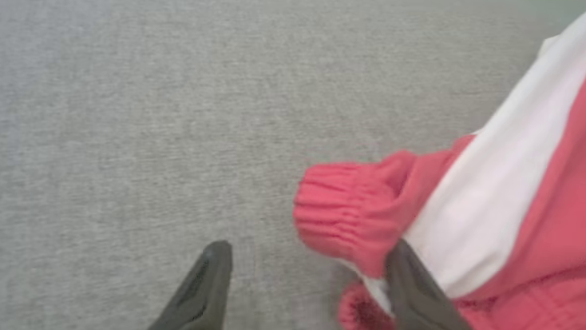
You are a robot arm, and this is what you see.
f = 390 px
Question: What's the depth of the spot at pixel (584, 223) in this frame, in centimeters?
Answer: Close to 10.2 cm.

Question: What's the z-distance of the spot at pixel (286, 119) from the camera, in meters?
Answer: It's 0.155 m away.

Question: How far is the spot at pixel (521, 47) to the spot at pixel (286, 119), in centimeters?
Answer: 16.0 cm or so.

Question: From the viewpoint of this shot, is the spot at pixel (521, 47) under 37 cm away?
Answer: Yep

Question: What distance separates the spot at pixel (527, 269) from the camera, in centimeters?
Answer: Estimated at 9.6 cm.

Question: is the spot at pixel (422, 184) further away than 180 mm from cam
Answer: Nope

